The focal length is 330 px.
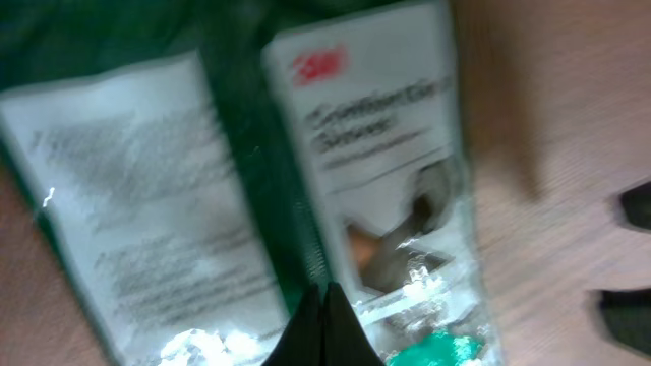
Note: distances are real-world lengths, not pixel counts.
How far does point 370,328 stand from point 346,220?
4.2 centimetres

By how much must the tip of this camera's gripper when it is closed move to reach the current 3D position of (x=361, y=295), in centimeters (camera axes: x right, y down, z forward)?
(1.4, 0.7, 2.5)

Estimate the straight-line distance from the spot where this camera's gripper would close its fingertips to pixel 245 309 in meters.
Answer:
0.03

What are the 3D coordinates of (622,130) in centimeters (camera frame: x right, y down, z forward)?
(14.6, -2.6, 16.1)

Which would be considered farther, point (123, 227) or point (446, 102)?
point (446, 102)

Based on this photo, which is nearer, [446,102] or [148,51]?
[148,51]

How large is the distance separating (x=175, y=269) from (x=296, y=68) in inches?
3.02

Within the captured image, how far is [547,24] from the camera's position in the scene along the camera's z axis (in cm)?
14.0

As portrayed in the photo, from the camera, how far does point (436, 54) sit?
0.12 meters

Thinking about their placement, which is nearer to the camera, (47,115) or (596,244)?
(47,115)

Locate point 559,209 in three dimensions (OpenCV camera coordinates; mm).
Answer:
(112, 13, 158)

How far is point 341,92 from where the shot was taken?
0.11 m

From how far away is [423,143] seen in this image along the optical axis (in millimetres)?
124

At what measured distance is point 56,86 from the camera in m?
0.09

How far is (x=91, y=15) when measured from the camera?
92 mm

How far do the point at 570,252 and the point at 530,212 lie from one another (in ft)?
0.12

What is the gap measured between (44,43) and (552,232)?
0.687ft

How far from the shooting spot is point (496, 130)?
140 mm

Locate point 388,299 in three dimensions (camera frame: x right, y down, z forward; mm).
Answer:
(23, 43, 123)

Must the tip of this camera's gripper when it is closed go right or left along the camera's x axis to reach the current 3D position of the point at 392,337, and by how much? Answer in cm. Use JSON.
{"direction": "right", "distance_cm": 2.6}

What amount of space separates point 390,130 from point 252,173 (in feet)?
0.17

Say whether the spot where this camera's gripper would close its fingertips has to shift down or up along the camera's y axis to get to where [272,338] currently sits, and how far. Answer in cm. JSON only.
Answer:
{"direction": "down", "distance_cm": 2.0}

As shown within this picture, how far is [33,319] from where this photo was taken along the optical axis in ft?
0.34

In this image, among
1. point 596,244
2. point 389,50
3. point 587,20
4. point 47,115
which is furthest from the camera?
point 596,244

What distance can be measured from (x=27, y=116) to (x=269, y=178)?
7.0 centimetres

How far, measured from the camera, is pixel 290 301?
115mm

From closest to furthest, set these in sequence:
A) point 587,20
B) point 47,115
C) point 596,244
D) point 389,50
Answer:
point 47,115, point 389,50, point 587,20, point 596,244
